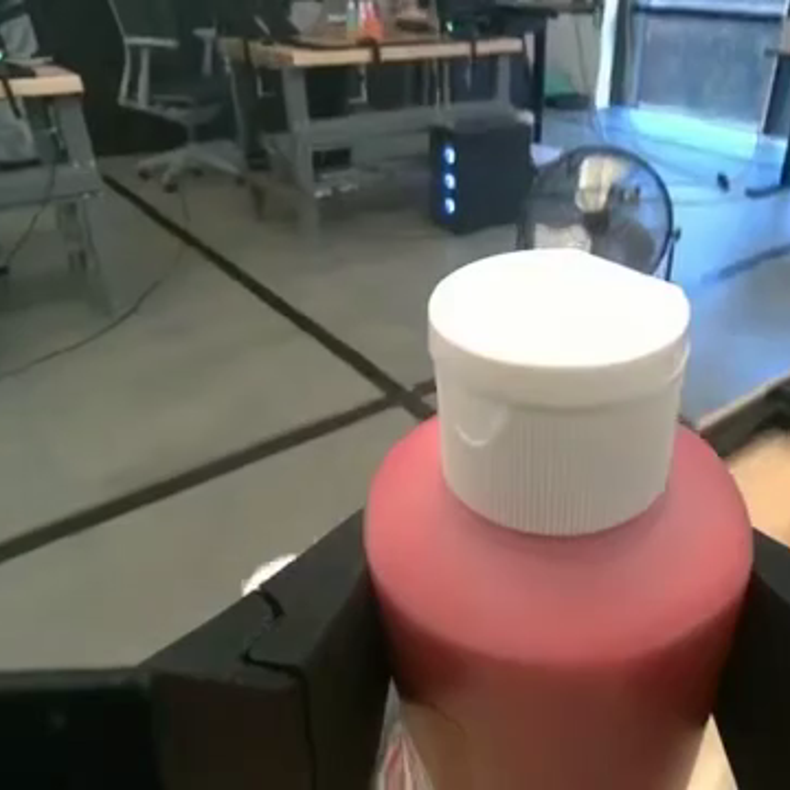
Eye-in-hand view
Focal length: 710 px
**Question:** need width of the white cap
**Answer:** 0.024 m

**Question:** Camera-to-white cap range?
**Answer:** 0.063 m

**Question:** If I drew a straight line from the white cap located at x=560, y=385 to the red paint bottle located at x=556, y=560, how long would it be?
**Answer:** 0.020 m

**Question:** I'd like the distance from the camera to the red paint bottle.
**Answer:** 0.073 m

